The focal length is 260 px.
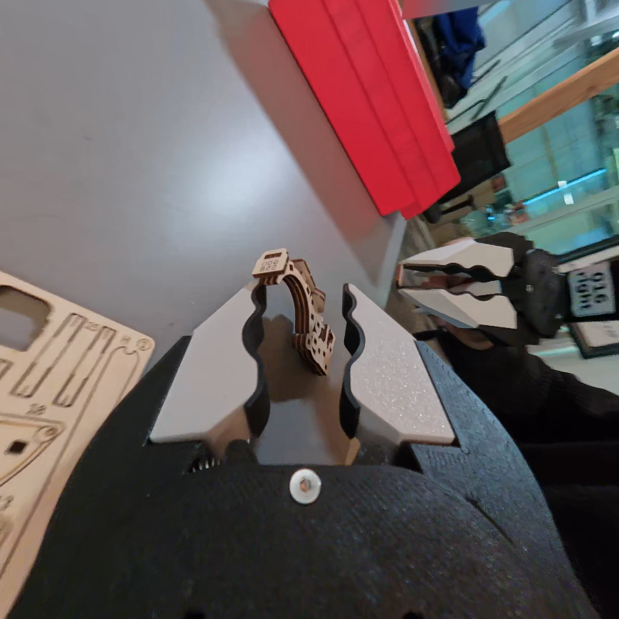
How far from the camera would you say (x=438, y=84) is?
1.251 m

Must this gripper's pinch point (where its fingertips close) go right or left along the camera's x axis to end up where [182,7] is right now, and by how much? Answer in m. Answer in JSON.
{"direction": "left", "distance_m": 0.087}

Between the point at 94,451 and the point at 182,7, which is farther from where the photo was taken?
the point at 182,7

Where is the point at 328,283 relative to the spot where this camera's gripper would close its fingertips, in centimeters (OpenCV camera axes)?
(1.6, -0.8, 6.9)

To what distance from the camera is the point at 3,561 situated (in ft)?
0.205

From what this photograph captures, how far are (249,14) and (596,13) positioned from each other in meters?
6.561

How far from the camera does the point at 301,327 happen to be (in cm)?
15.3

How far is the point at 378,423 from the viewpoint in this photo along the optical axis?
0.067 metres

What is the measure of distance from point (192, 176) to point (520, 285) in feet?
0.830

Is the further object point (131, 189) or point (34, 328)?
point (131, 189)

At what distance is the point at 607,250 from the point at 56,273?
2.964ft

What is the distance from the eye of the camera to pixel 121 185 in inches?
4.53

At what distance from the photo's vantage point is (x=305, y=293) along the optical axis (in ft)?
0.479

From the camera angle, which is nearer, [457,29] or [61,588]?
[61,588]

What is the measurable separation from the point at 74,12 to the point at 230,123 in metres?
0.082

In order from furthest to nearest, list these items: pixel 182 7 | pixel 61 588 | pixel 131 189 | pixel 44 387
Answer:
pixel 182 7, pixel 131 189, pixel 44 387, pixel 61 588

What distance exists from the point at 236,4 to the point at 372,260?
0.268 m

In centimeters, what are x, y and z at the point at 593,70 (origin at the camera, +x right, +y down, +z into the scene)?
(191.8, -161.5, 175.5)

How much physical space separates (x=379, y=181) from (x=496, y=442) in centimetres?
35.1

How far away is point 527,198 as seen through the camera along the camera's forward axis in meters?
4.811

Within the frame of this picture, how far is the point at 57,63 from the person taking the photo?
109 mm

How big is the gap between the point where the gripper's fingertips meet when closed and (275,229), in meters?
0.061

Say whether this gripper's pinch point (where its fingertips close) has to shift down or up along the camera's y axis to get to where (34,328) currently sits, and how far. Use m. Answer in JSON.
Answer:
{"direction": "down", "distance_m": 0.020}

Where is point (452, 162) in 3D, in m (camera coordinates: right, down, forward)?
(0.163, -0.168, 0.296)

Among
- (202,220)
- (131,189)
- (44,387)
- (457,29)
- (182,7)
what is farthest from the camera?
(457,29)

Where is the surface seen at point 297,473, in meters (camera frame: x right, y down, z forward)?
(-0.002, 0.033, 0.052)

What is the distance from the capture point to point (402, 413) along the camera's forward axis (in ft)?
0.223
